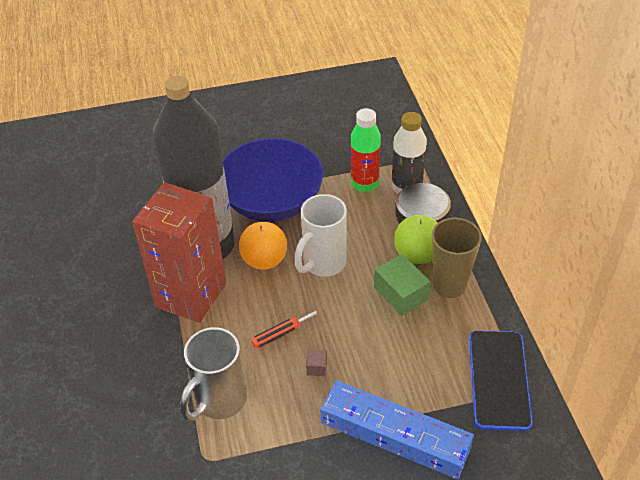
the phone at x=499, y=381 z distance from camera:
1158mm
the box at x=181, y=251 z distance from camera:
1130mm
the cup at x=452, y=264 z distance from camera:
1196mm
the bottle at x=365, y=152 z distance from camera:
1349mm
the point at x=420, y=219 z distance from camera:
1262mm
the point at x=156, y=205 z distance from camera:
1147mm
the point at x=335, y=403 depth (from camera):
1110mm
